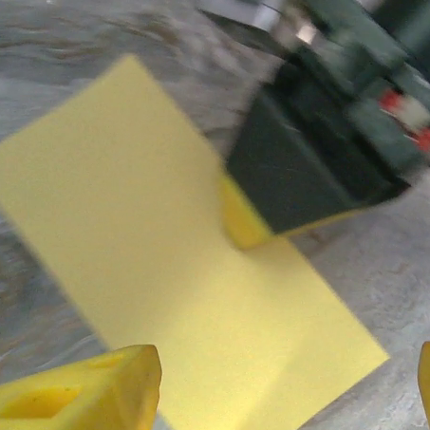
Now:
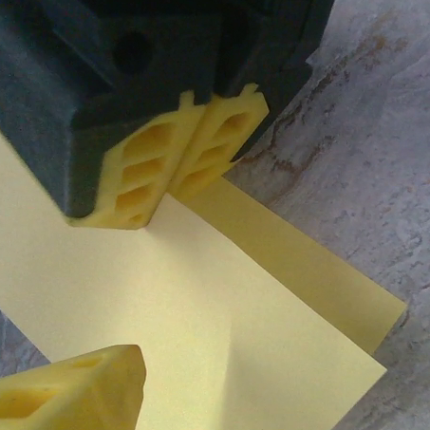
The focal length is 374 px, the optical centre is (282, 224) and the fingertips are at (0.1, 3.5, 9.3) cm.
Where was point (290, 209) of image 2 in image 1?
[317, 264]
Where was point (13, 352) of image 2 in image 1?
[48, 316]
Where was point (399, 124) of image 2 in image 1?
[380, 236]
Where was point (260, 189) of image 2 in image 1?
[300, 246]
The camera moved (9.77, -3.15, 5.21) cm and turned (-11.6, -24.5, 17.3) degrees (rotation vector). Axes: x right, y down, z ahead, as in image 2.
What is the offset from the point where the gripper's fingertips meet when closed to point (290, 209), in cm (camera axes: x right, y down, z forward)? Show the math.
In image 1: (317, 264)
Lens distortion: small
Corrected for the turn = (317, 264) rotated by (11.6, 24.5, -17.3) degrees = (495, 147)
Shift in x = 495 − 290 = 205 px
Pixels from centre = 495 − 282 = 213 px
Depth = (focal length × move right − pixels from centre × move ahead) ÷ shift = (374 × 9.77 − 213 × 5.21) ÷ 205 = (3653.98 − 1109.73) ÷ 205 = 2544.25 ÷ 205 = 12.4 cm
Right of the camera = (x − centre x) × depth ÷ focal length = (290 − 282) × 12.4 ÷ 374 = 0.3 cm
Down from the camera = (y − centre y) × depth ÷ focal length = (209 − 224) × 12.4 ÷ 374 = -0.5 cm
Offset = (right, down, depth) − fingertips = (0.3, -0.5, 12.4) − (0.1, 3.5, 9.3) = (0.2, -4.0, 3.1) cm
Between the fingers? no
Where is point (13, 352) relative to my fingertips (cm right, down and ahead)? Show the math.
In image 1: (48, 316)
Lens distortion: small
Corrected for the turn = (48, 316) rotated by (11.6, 24.5, -17.3) degrees = (255, 264)
Shift in x = 255 − 13 = 242 px
Pixels from centre = 255 − 282 = -27 px
Depth = (focal length × move right − pixels from centre × move ahead) ÷ shift = (374 × 9.77 − (-27) × 5.21) ÷ 242 = (3653.98 − (-140.67)) ÷ 242 = 3794.65 ÷ 242 = 15.7 cm
Right of the camera ≈ -11.5 cm
Down from the camera ≈ 5.5 cm
Offset = (right, down, depth) − fingertips = (-11.5, 5.5, 15.7) − (0.1, 3.5, 9.3) = (-11.6, 2.0, 6.4) cm
Between the fingers? no
